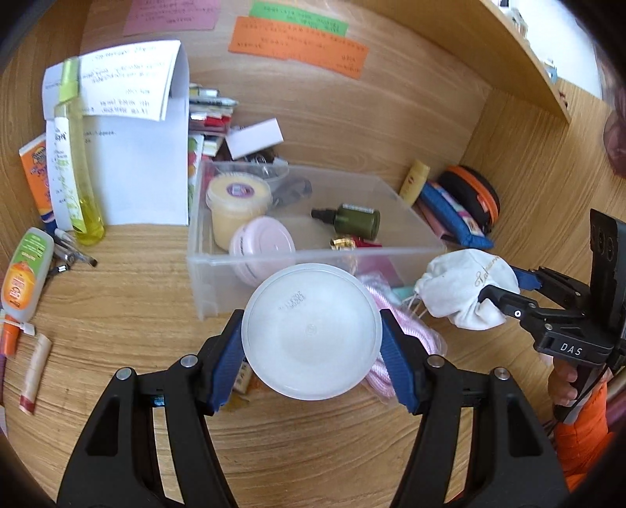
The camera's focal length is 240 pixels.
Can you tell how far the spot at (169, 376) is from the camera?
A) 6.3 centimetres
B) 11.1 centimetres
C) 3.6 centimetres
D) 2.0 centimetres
A
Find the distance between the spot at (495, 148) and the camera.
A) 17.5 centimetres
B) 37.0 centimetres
B
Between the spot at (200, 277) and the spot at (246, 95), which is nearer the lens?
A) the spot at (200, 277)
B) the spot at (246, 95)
A
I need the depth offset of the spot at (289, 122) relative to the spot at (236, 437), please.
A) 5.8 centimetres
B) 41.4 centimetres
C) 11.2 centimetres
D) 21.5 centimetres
D
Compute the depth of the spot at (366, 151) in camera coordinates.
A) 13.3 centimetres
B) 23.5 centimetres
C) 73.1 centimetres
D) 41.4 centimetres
D
